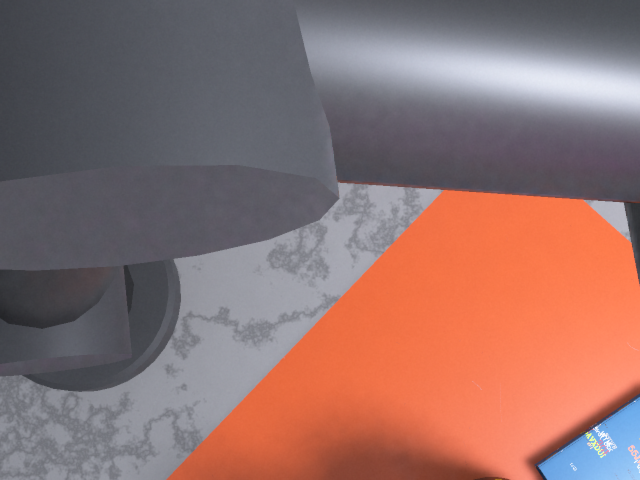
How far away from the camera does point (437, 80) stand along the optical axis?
22.5 centimetres

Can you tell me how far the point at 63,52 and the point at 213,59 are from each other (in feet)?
0.092

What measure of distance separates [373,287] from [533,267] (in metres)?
0.118

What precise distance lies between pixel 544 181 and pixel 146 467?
48.9cm

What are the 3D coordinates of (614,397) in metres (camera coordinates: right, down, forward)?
(0.210, 0.112, 0.684)

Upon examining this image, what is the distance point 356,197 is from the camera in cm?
71.1

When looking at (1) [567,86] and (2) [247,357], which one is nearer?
(1) [567,86]

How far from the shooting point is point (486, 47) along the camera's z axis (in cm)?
22.7

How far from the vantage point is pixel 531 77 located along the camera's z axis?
23.3cm

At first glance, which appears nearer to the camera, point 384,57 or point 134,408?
point 384,57

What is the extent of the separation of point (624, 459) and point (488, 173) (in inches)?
18.62

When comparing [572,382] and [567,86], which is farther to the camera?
[572,382]

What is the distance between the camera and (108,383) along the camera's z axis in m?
0.657

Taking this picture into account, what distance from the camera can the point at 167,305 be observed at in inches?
26.11

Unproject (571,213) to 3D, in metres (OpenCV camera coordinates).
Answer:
(0.186, -0.020, 0.707)

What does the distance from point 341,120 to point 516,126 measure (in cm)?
4.6

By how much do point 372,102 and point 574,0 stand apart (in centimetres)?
5.8

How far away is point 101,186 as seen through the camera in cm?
18.5

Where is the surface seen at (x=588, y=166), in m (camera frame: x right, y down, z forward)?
(0.072, -0.020, 0.255)

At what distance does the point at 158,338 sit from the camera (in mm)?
661

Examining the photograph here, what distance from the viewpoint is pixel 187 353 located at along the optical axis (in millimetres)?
692
